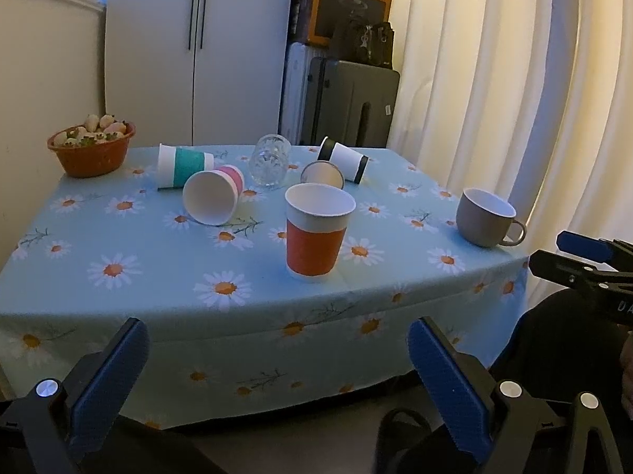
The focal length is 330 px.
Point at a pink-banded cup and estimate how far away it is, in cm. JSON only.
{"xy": [212, 194], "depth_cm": 41.3}
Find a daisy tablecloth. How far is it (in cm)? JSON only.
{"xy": [154, 258], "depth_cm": 35.6}
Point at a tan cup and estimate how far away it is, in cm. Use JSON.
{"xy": [322, 173], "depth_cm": 47.2}
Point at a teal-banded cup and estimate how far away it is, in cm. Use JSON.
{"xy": [182, 163], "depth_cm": 48.2}
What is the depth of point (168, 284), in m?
0.324
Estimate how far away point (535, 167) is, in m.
0.731
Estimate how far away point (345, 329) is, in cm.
37.3
